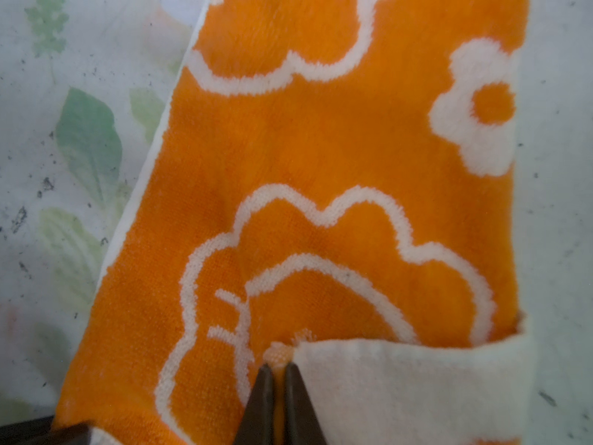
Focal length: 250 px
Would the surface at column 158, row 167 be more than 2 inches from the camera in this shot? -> yes
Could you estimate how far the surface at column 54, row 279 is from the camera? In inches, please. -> approx. 4.3 inches
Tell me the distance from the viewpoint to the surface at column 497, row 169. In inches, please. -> approx. 4.1 inches
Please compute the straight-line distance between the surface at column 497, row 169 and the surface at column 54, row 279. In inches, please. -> approx. 7.8 inches
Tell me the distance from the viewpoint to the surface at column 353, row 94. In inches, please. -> approx. 4.2 inches
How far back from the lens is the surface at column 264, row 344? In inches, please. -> approx. 3.9 inches
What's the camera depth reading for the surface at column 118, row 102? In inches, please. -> approx. 4.5 inches
